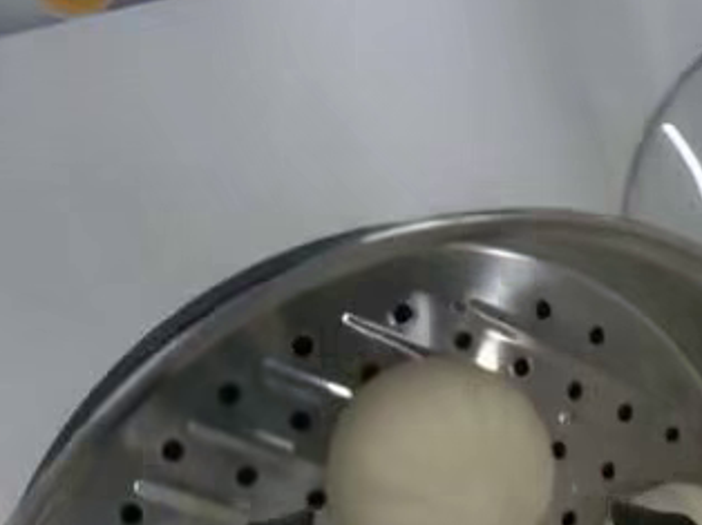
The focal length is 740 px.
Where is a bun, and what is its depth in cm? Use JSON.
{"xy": [441, 472], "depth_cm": 23.0}
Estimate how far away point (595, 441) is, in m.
0.284
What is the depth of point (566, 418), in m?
0.281
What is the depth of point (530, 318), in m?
0.270
